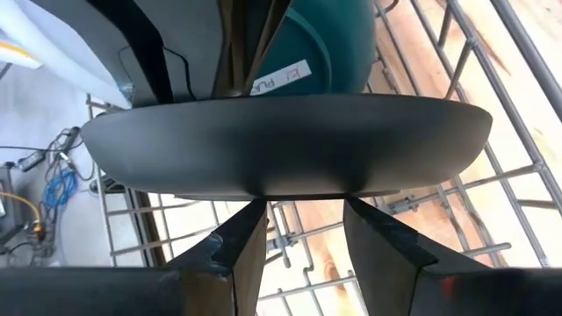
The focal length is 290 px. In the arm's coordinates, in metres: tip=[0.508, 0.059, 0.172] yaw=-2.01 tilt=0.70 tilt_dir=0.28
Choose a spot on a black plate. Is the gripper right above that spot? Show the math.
Black plate: pixel (281, 145)
Going straight down, the gripper lands at: (388, 207)
Error right in the image ~ 0.009 m, after correcting for the viewing angle (in raw pixels, the point is left of the landing spot)
Error up in the image ~ 0.019 m
Image right, in the arm's axes = (cos(yaw), sin(yaw)) = (cos(-2.01), sin(-2.01)) = (-0.425, -0.905)
Image up, in the arm's axes = (-sin(yaw), cos(yaw)) = (0.905, -0.425)
Move = error right * image right + error up * image up = 0.009 * (-0.425, -0.905) + 0.019 * (0.905, -0.425) = (0.013, -0.016) m
Goal = tip + move = (0.508, 0.059) + (0.013, -0.016) = (0.521, 0.043) m
Distance to move = sqrt(0.013**2 + (-0.016)**2) = 0.021 m
Lined up (within 0.02 m)? 0.021 >= 0.02, so no
